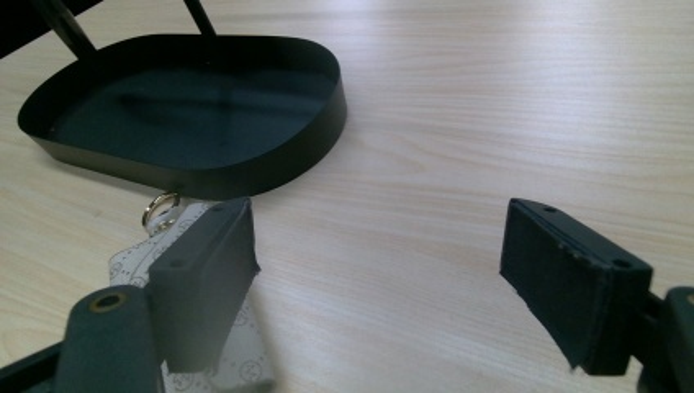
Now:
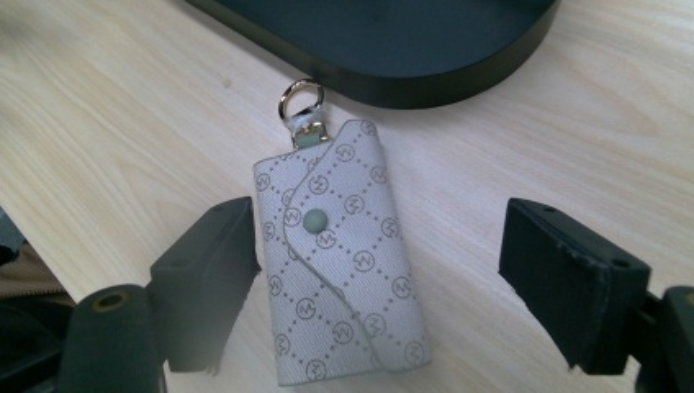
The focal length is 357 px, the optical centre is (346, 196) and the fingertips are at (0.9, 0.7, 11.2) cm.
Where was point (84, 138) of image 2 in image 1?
out of view
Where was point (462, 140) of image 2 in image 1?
[294, 206]
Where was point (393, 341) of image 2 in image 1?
[228, 363]
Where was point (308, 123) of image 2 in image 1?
[164, 221]
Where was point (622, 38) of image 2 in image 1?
[389, 123]
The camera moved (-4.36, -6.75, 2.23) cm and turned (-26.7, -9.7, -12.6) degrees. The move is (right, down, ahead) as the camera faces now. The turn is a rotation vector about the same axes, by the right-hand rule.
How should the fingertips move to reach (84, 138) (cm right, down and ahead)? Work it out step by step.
In image 1: out of view, so can't triangulate
Estimated depth ≈ 23.2 cm
Right of the camera ≈ -17.2 cm
Down from the camera ≈ -3.8 cm
From the fingertips = (right, down, depth) - fingertips = (-17.2, -3.8, 23.2) - (0.9, 0.7, 11.2) = (-18.1, -4.5, 12.0) cm
Would closing now pinch that exact spot? no
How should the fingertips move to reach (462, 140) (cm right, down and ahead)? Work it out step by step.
In image 1: (294, 206)
Lens distortion: small
With the camera's turn undone = (294, 206) rotated by (26.7, 9.7, 12.6) degrees = (372, 24)
Parallax in y = 24 - 140 = -116 px
Pixels from centre = 24 - 196 = -172 px
Depth = (focal length · move down - pixels from centre · move ahead) / parallax = (357 · (-6.75) - (-172) · 2.23) / (-116) = (-2409.75 - (-383.56)) / (-116) = -2026.19 / (-116) = 17.5 cm
Right of the camera = (x - centre x) · depth / focal length = (462 - 346) · 17.5 / 357 = 5.7 cm
Down from the camera = (y - centre y) · depth / focal length = (140 - 196) · 17.5 / 357 = -2.7 cm
From the fingertips = (right, down, depth) - fingertips = (5.7, -2.7, 17.5) - (0.9, 0.7, 11.2) = (4.8, -3.4, 6.3) cm
Would closing now pinch that exact spot? no
